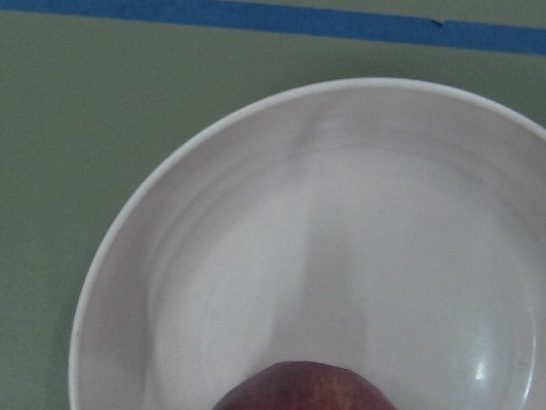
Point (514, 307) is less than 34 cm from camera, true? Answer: Yes
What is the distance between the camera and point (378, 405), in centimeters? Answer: 15.1 cm
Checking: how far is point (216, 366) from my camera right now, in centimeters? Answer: 18.1 cm
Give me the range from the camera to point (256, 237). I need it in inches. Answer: 6.9 in
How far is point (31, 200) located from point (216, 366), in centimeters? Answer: 9.5 cm
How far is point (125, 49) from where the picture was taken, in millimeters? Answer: 178 mm
